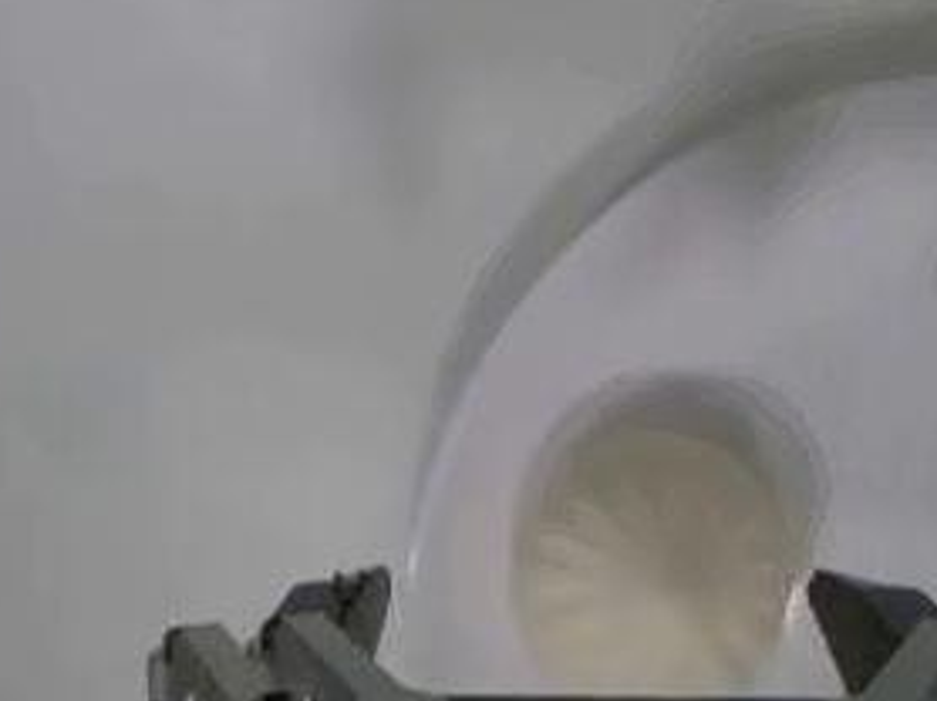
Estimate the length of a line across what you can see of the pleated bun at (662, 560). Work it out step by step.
Real span ≈ 7.4 cm
Edge pixels: (518, 550), (787, 569)
Span in pixels = √((787 - 518)² + (569 - 550)²) = 270 px
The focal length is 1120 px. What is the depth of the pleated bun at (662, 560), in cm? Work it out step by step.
Depth = focal length · real span / span in pixels = 1120 · 7.4 / 270 = 30.7 cm
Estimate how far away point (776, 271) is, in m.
0.32
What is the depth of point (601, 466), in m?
0.31
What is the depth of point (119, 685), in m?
0.34
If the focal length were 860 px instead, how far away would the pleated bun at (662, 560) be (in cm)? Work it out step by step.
Depth = focal length · real span / span in pixels = 860 · 7.4 / 270 = 23.6 cm
